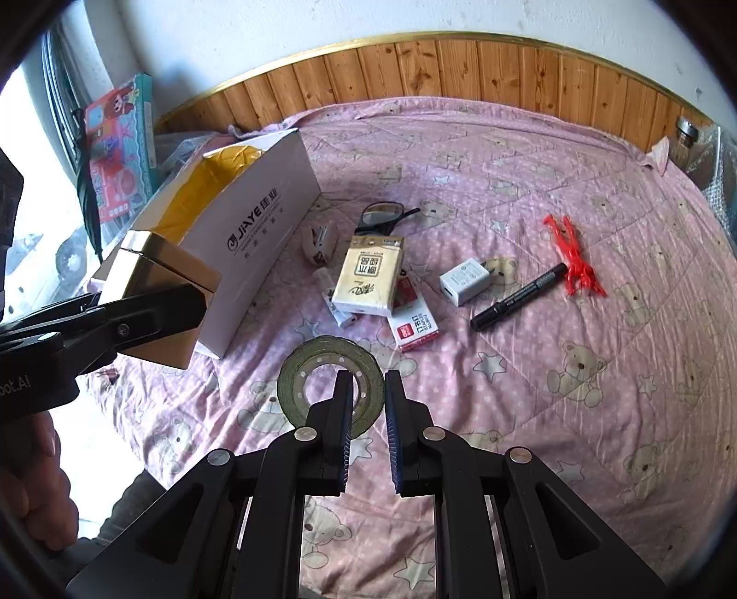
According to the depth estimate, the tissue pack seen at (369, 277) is 256 millimetres from the camera.
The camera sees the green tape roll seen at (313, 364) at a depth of 122 millimetres.
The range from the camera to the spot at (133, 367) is 307 millimetres.
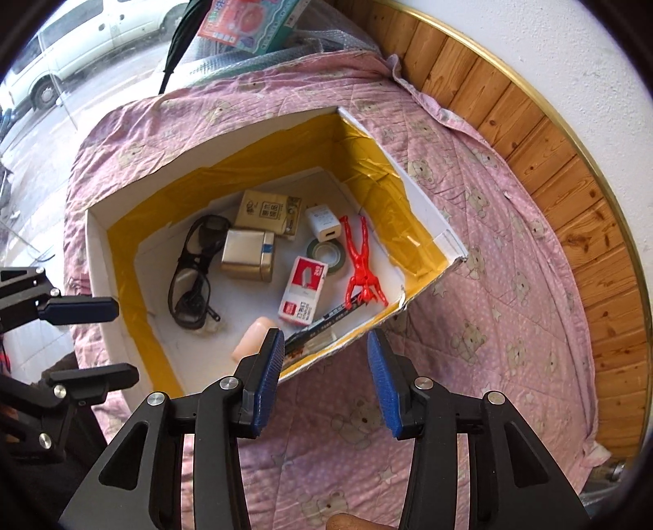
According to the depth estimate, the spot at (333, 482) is 219 millimetres from the camera.
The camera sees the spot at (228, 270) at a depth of 253 millimetres.
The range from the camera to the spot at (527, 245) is 379 millimetres.
